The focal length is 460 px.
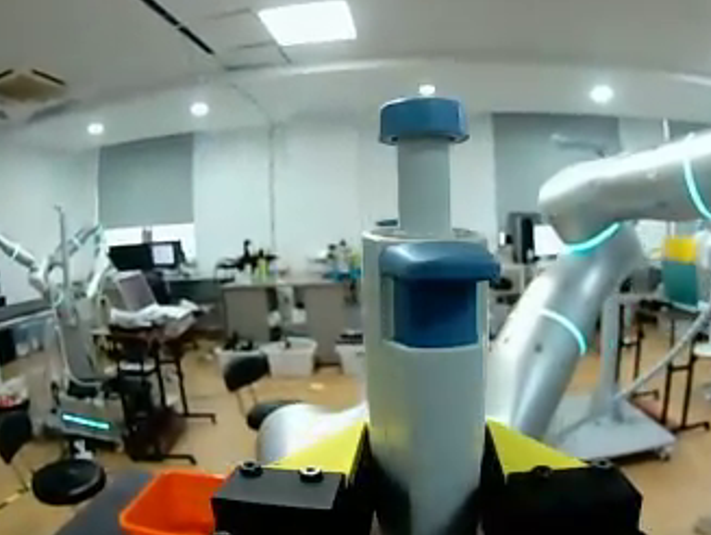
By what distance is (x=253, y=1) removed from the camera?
2514mm

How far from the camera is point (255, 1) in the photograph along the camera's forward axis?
2513 millimetres

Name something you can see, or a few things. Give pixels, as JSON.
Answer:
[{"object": "pipette", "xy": [422, 427]}]

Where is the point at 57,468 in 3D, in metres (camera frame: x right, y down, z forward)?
(-1.190, 0.775, 1.402)

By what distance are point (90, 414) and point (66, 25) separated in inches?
95.86

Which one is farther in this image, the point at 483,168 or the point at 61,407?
the point at 483,168

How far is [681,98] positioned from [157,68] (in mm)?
5254

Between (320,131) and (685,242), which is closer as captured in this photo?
(685,242)

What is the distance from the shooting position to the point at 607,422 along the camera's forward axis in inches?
82.60

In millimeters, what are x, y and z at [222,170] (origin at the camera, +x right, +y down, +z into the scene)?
(-1663, -1173, 5482)

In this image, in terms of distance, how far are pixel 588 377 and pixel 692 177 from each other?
10.554ft

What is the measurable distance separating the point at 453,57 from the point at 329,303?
2295 millimetres

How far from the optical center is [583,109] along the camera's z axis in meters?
4.761

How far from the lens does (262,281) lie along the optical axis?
13.412 ft

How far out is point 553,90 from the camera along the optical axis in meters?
4.114

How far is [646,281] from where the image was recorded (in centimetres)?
411.1

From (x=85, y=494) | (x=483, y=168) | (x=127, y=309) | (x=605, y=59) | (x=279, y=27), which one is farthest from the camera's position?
(x=483, y=168)

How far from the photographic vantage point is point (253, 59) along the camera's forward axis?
3.523 m
